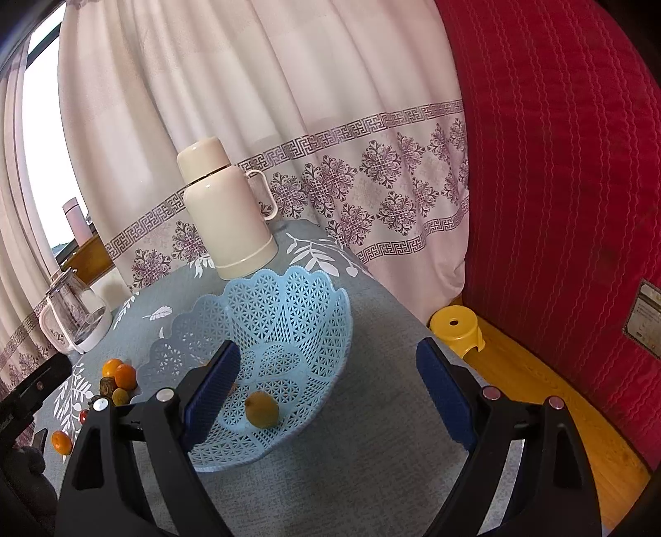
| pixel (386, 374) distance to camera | 7 inches. |
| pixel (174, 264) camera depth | 25 inches. |
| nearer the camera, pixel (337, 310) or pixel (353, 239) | Pixel (337, 310). |
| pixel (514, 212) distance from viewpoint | 27 inches. |
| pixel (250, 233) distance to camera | 16 inches. |
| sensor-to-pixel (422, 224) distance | 32 inches. |
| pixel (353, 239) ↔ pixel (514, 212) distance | 23 inches. |
